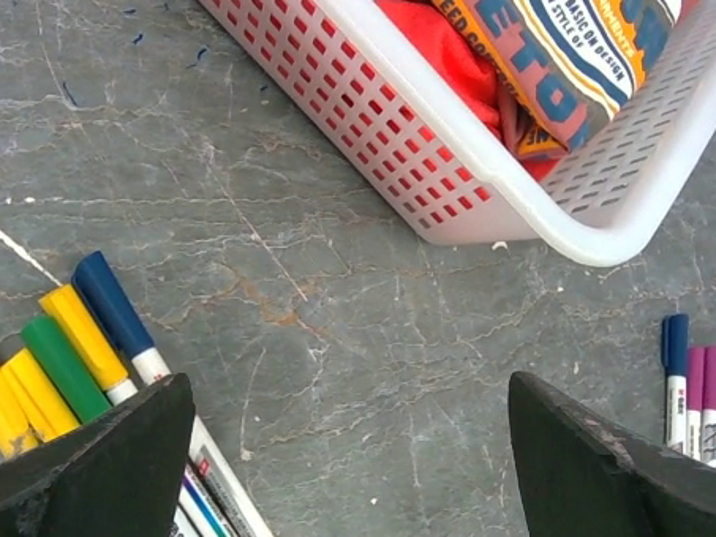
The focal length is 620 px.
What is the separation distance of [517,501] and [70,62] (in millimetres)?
281

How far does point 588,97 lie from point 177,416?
23.4 cm

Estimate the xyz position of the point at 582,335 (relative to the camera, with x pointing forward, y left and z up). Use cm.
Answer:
(34.5, -12.7, -3.8)

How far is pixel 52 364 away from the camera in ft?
0.687

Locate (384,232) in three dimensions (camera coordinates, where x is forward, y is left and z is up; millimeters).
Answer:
(305, -13, 17)

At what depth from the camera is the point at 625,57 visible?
0.972ft

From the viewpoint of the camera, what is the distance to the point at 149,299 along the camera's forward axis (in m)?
0.243

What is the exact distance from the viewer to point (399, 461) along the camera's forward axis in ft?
0.886

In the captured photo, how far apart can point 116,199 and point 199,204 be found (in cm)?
3.4

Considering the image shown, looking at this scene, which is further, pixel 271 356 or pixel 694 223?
pixel 694 223

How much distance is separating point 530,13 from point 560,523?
236mm

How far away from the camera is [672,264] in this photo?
0.402 meters

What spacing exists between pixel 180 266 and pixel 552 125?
0.165 m

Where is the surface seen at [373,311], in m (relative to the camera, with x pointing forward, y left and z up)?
(0.288, -0.007, -0.021)

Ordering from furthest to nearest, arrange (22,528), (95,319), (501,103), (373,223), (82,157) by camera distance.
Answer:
(373,223)
(501,103)
(82,157)
(95,319)
(22,528)

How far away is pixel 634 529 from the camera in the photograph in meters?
0.079

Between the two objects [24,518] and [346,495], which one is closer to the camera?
[24,518]

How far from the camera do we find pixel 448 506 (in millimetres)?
274

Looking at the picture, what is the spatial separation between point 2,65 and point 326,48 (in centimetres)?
12.9

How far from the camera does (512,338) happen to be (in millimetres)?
321

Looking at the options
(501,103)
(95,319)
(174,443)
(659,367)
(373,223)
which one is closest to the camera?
(174,443)

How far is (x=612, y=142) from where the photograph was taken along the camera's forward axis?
0.296m
